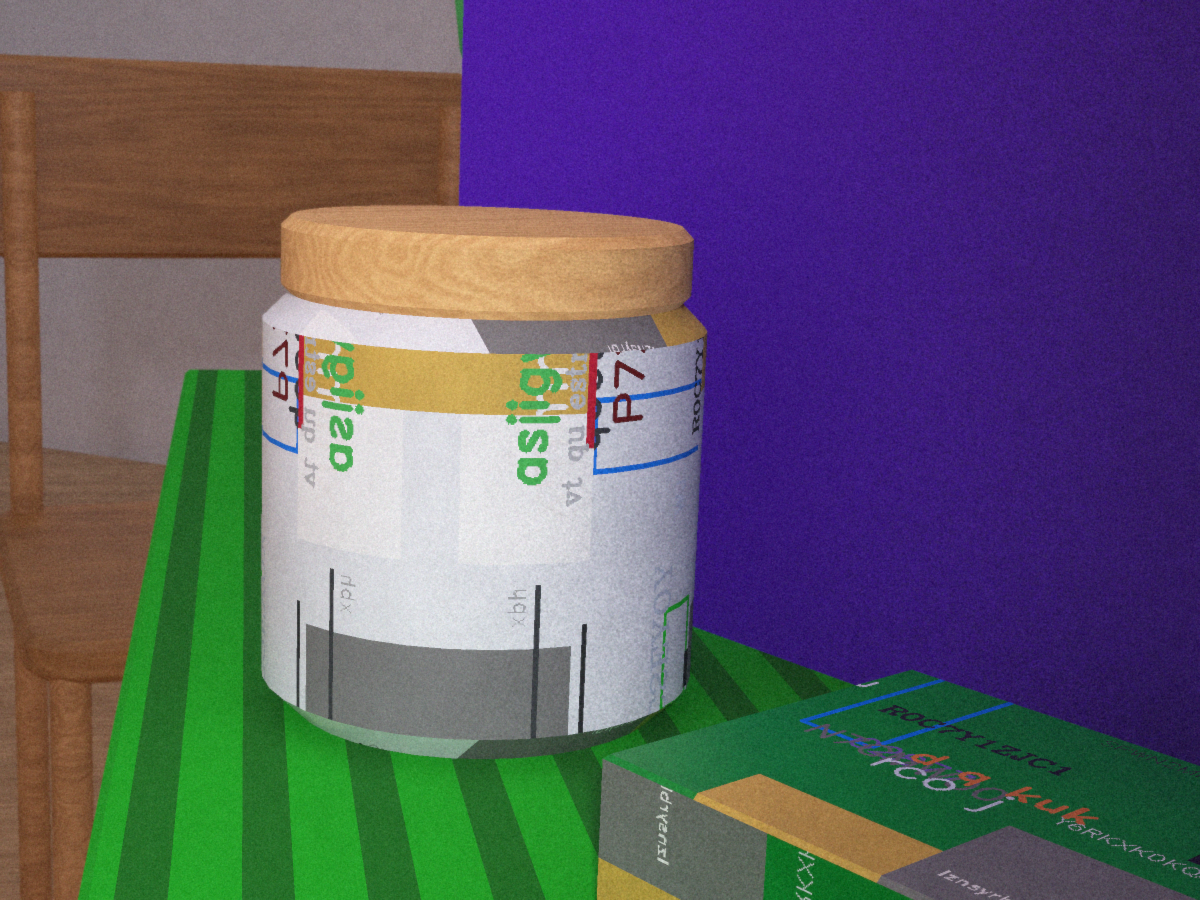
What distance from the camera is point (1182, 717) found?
32.8cm

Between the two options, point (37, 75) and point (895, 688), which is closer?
point (895, 688)

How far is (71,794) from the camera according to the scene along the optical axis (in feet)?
4.08

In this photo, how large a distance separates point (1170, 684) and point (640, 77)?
185mm

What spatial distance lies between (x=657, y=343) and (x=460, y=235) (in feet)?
0.14

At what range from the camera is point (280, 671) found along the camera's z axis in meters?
0.35

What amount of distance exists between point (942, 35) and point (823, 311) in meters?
0.06

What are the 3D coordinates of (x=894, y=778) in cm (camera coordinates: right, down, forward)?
(4.3, 4.7, 26.1)

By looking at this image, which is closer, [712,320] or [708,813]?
[708,813]

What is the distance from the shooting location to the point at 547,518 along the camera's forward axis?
325 mm

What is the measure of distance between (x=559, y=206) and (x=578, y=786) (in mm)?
173

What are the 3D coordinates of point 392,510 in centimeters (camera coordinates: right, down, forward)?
(-3.7, 1.1, 32.4)

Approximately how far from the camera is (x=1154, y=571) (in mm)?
330

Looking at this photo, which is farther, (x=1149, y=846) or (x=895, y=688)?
(x=895, y=688)

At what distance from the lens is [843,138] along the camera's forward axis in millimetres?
376

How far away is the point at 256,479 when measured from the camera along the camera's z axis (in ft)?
1.85

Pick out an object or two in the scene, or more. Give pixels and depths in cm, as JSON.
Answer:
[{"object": "jar", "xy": [480, 476], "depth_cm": 32.1}]

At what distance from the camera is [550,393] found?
32.0 cm
